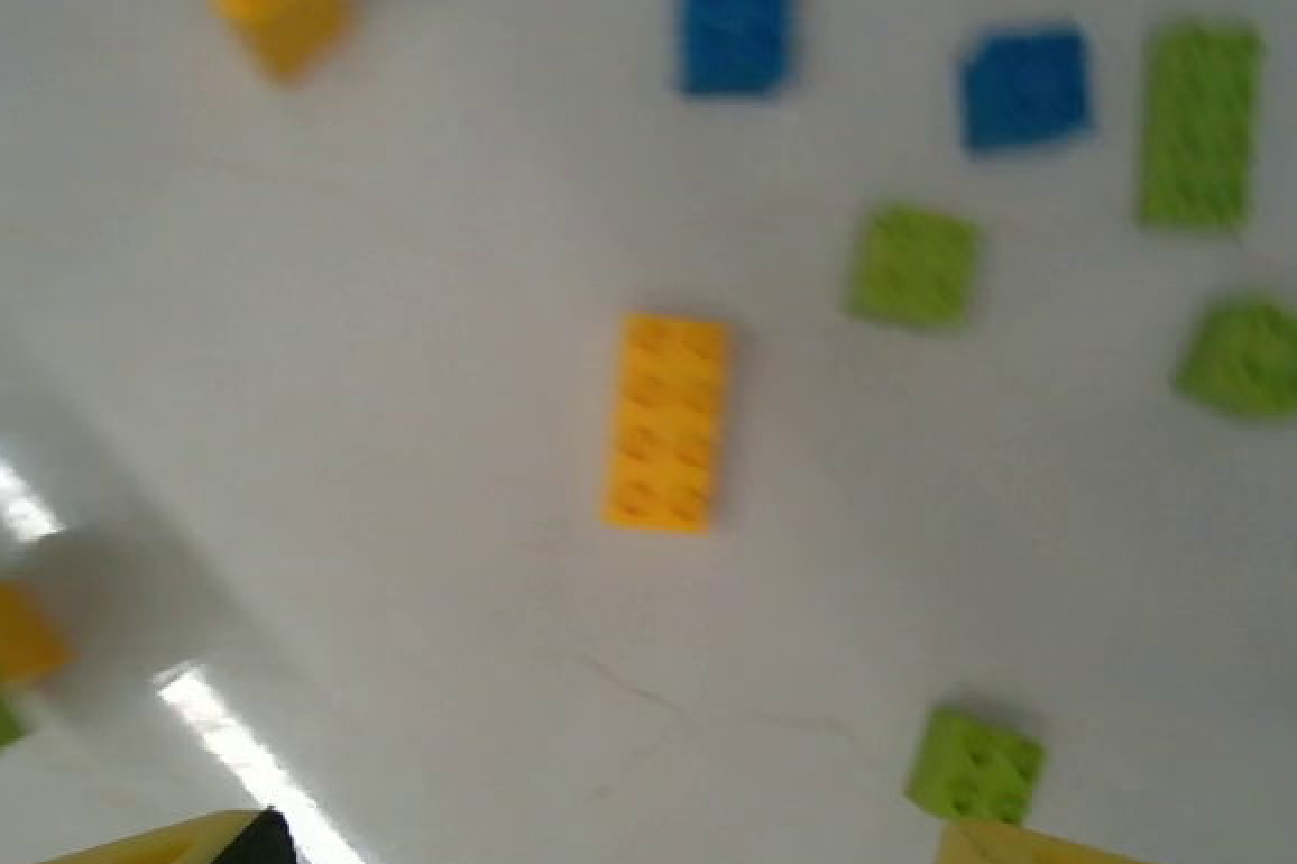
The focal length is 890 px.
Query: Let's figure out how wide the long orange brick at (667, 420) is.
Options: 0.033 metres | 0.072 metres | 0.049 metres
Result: 0.033 metres
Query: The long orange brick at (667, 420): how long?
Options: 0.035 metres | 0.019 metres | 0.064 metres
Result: 0.064 metres
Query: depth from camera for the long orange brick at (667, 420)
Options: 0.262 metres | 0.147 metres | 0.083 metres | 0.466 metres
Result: 0.262 metres
